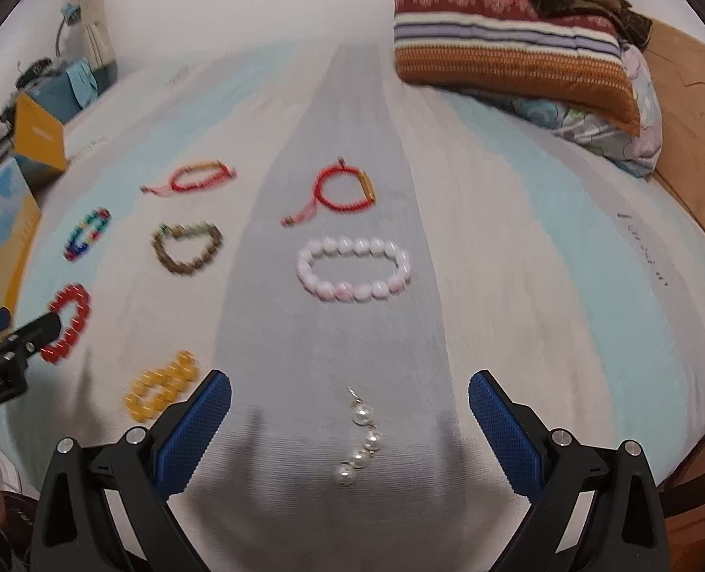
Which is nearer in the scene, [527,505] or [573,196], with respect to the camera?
[527,505]

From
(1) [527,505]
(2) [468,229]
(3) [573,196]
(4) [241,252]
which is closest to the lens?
(1) [527,505]

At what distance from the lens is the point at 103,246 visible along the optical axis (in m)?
0.21

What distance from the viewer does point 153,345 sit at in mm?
162

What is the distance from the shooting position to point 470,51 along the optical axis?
19.46 inches

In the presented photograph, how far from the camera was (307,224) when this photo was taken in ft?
0.77

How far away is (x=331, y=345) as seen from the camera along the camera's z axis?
0.570 ft

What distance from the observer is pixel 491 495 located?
119 mm

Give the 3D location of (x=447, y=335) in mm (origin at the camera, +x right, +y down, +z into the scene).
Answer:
(61, 31, 181)

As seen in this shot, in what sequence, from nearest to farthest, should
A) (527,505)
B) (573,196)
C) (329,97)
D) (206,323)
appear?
(527,505) < (206,323) < (573,196) < (329,97)

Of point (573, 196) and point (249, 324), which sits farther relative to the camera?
point (573, 196)

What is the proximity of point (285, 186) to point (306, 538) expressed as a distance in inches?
10.82

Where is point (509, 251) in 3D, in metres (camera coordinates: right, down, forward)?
(0.137, -0.031, 0.230)

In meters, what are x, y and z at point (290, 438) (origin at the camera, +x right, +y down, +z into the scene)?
(-0.033, 0.081, 0.139)

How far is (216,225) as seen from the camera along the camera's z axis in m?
0.23

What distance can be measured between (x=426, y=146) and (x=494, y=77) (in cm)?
42.9

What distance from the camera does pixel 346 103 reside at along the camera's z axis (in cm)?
47.0

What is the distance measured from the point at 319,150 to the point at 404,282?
0.21 metres

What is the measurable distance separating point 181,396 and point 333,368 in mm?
94

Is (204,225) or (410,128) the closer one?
(204,225)

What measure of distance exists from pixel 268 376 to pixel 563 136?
79.5cm

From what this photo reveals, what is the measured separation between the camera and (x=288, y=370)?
16.3cm

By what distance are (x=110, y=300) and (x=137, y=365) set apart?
0.07 meters
